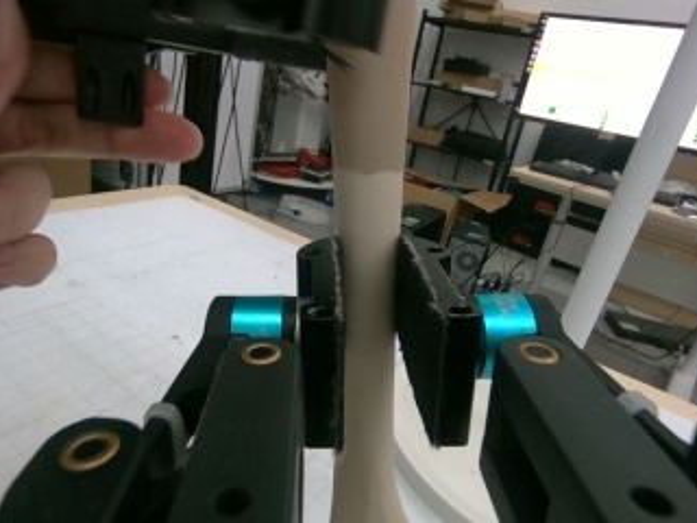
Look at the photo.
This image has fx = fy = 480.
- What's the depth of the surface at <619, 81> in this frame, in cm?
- Roughly 155.8 cm
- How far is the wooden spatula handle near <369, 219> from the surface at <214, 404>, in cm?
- Roughly 4.4 cm
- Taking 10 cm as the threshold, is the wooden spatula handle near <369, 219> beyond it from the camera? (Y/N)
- N
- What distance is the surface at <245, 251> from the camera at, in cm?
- Roughly 56.3 cm
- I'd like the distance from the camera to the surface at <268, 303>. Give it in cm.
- Roughly 8.4 cm
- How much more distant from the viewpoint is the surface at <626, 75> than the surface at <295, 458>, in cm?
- Roughly 149.5 cm
